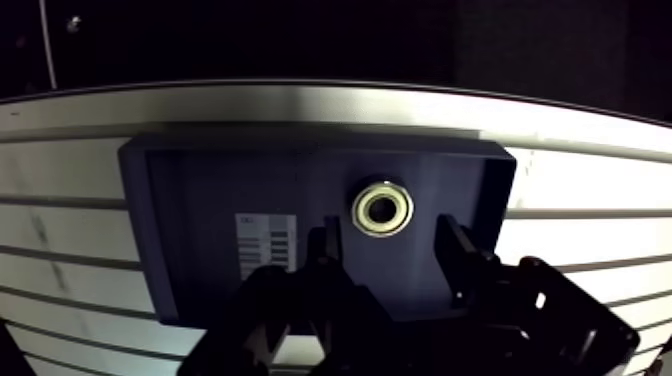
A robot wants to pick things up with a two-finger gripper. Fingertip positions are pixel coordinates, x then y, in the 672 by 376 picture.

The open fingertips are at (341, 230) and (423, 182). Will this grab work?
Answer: Yes

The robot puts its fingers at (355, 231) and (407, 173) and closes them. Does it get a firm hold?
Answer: Yes

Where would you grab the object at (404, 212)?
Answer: [[333, 217], [426, 187]]

